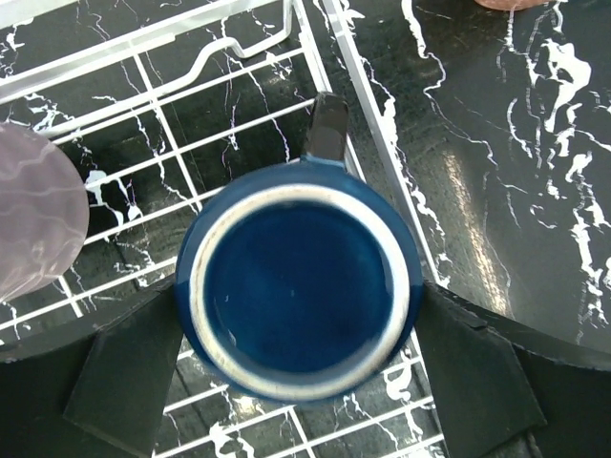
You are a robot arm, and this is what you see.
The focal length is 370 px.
Q1. If someone pokes the left side of the dark blue mug from the camera's perspective, does it slide closer or farther with respect to the mauve cup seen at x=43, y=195?
A1. farther

Q2. Split the photo with one vertical cut so the dark blue mug and the mauve cup land in different parts: is the dark blue mug in the left or right part?
A2. right

